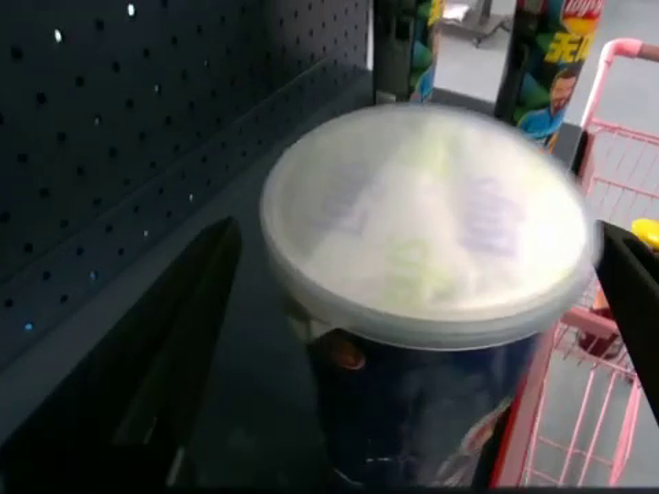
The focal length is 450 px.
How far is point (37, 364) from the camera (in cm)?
28.8
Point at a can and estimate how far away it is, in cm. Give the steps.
Pixel: (553, 22)
Opposite edges: (507, 58), (579, 76)
Size in pixels = sqrt((579 - 507)^2 + (76 - 58)^2) = 74 px
Real size ≈ 6.2 cm
Depth = focal length * real size / size in pixels = 450 * 6.2 / 74 = 37.7 cm
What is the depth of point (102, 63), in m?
0.28
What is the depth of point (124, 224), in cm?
33.4
